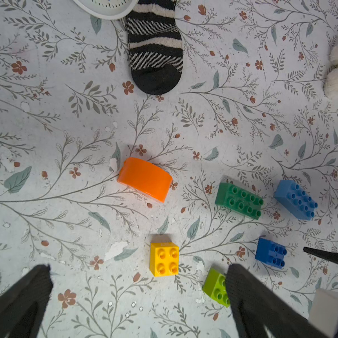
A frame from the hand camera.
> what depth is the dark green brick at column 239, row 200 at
It's about 26.4 centimetres away.
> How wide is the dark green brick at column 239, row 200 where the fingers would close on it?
Just about 3.3 centimetres.
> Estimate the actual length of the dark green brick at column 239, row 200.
Probably 7.0 centimetres.
